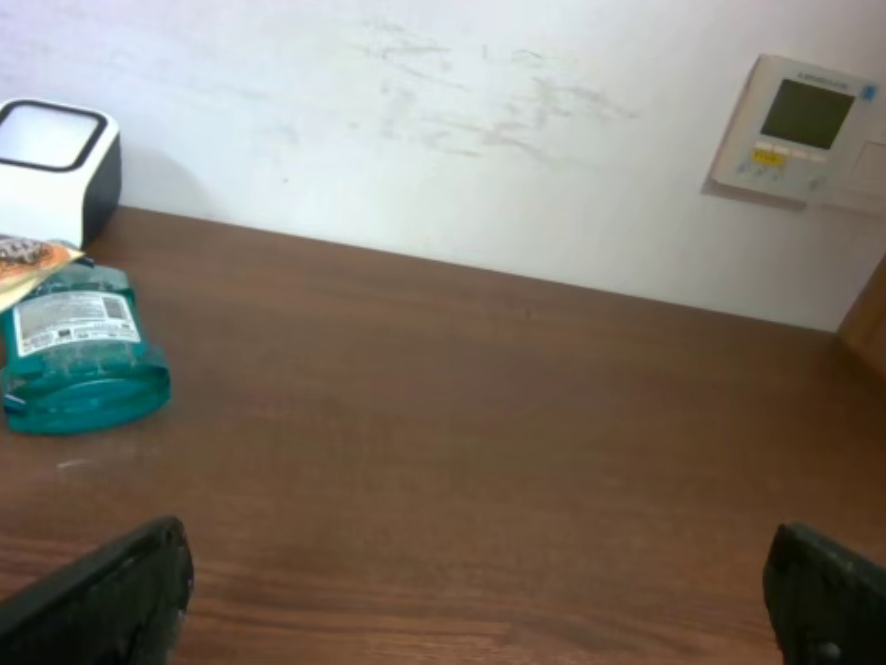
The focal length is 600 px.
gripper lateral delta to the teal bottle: 0.22 metres to the left
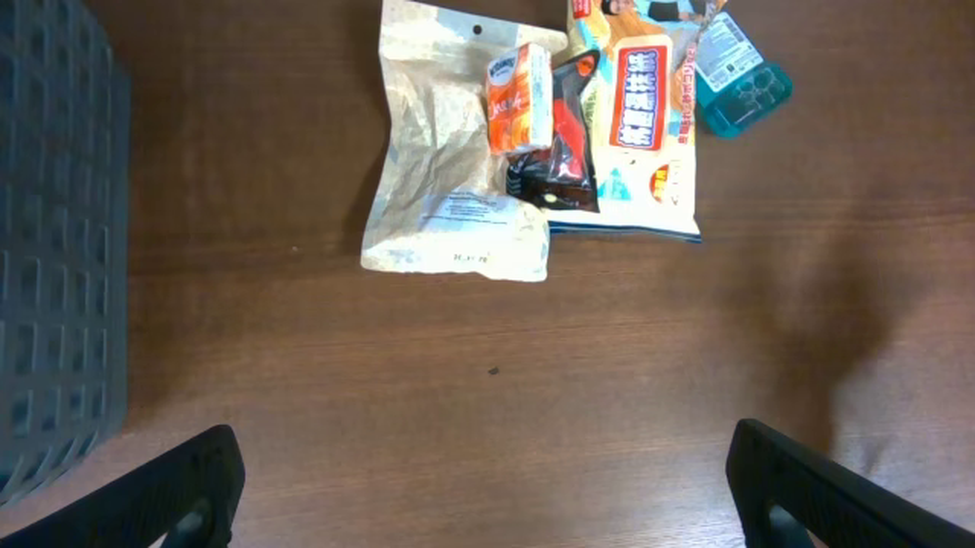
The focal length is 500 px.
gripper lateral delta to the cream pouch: 0.03 metres to the left
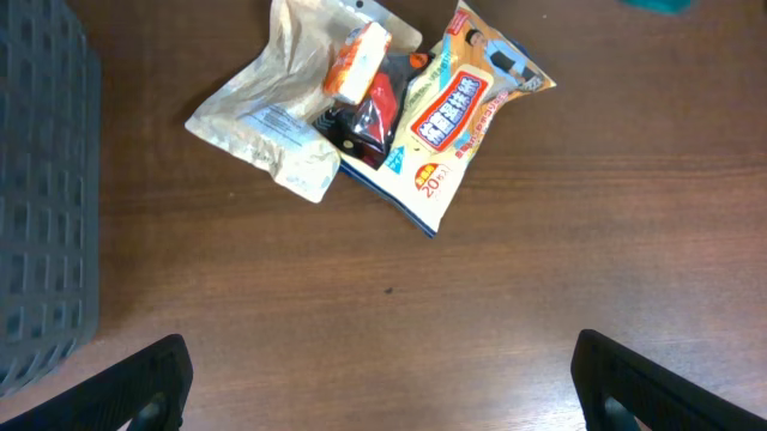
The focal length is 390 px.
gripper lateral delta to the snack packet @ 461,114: 0.08 metres to the right
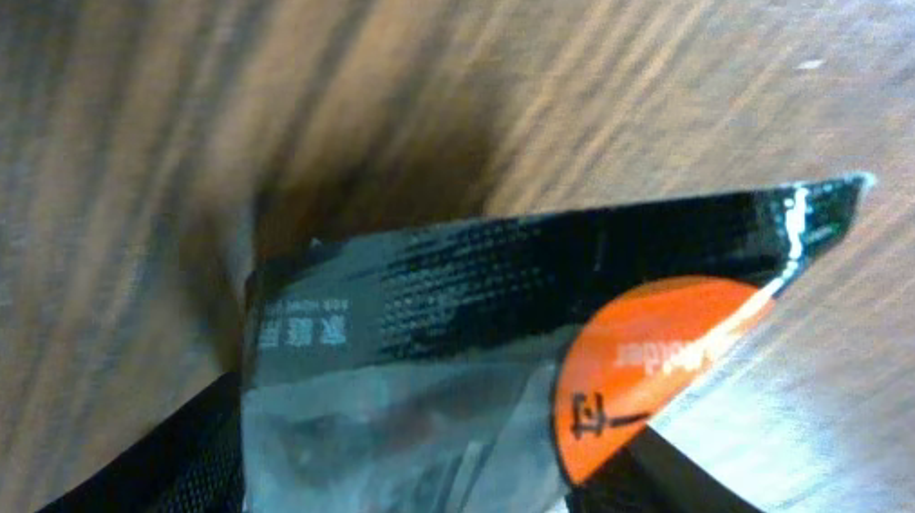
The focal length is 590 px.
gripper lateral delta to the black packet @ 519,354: 0.01 metres to the right
